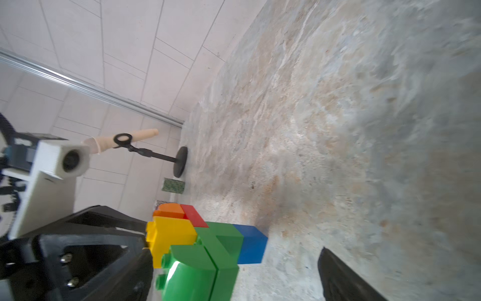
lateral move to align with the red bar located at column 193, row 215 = left 5 centimeters
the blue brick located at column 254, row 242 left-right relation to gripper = right
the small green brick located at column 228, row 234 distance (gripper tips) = 10 centimeters
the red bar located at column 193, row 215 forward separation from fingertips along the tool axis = 9 centimeters
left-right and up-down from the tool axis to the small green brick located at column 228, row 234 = left 1 centimeter and down 7 centimeters
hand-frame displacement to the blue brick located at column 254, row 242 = right 3 centimeters, then down 9 centimeters, then forward 8 centimeters
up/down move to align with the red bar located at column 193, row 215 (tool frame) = down 6 centimeters
